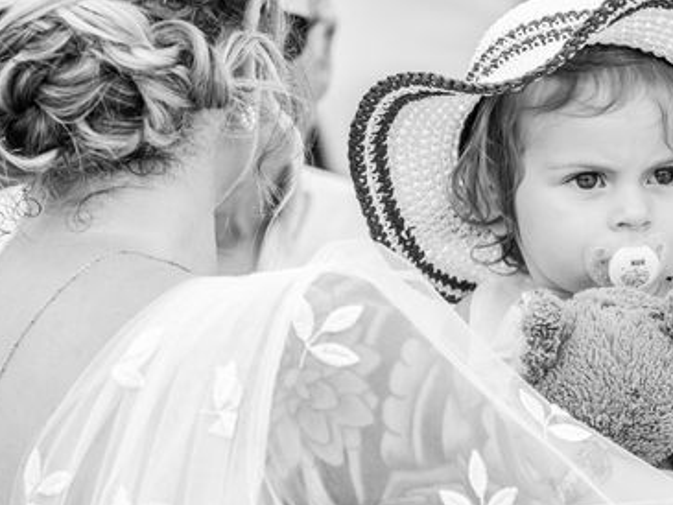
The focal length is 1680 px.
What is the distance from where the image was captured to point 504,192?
7.53 ft

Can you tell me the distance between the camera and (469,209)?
2346 mm

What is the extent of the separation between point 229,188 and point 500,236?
1.80ft

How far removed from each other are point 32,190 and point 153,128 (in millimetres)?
201

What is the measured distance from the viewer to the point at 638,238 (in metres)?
2.11

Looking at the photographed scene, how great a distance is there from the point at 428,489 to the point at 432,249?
833 millimetres

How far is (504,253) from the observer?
7.73ft

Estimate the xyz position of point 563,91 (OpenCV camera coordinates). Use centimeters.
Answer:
(29, -21, 216)

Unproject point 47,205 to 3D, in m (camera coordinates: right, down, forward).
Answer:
(-0.32, -0.05, 1.89)

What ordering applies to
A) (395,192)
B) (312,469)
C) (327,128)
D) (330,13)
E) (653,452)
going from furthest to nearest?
(327,128), (330,13), (395,192), (653,452), (312,469)

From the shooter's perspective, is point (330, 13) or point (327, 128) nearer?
point (330, 13)

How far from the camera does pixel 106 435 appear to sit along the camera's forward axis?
173cm

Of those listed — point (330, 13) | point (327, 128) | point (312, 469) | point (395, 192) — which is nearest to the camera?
point (312, 469)

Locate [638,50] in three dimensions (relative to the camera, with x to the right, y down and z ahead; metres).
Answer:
(0.39, -0.26, 2.16)

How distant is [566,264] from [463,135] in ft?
0.92

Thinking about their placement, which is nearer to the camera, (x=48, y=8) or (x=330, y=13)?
(x=48, y=8)

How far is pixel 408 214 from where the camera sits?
238 centimetres

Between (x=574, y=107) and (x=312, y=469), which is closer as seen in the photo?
(x=312, y=469)

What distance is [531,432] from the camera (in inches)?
66.2

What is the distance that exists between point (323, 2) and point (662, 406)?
1.58 meters

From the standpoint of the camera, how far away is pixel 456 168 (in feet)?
7.62

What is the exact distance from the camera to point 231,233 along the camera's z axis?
109 inches

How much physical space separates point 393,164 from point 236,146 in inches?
18.8
